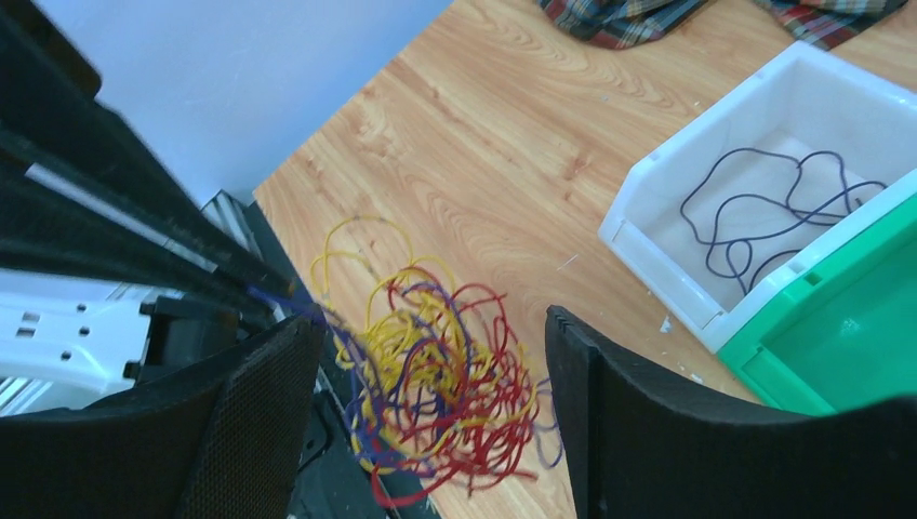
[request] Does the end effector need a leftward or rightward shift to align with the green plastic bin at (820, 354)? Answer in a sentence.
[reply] Measured against the claw, the green plastic bin at (820, 354) lies right.
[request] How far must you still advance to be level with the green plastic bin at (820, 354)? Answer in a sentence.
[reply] Measured along the approach axis, the fingertips are short of the green plastic bin at (820, 354) by 6.5 centimetres.
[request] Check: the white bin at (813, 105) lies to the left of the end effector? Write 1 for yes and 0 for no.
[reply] 0
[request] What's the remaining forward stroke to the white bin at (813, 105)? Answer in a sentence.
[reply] The axial distance from the jaws to the white bin at (813, 105) is 21.1 centimetres.
